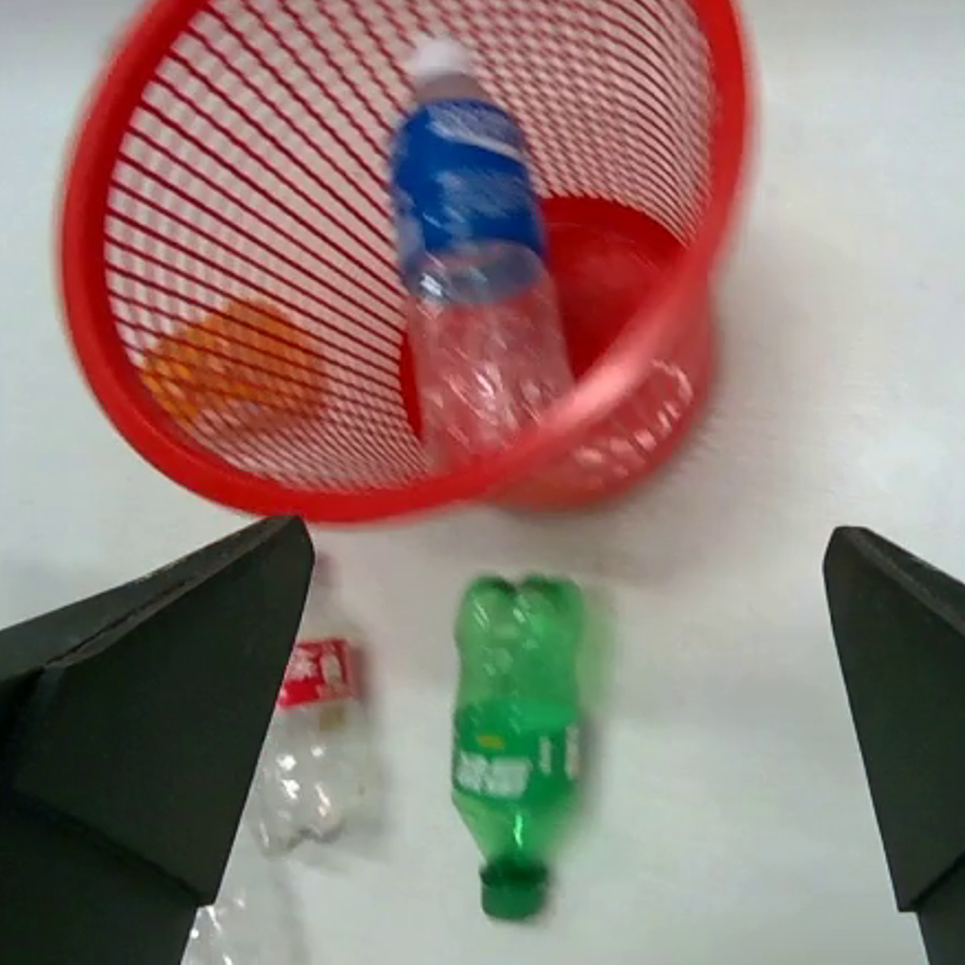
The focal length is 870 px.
Left or right of the gripper: the green plastic bottle @ [516, 765]?
left
Please estimate how far the green plastic bottle @ [516, 765] lies ahead of the gripper tips along its pointing axis. (in centimeters) Digits only.
5.3
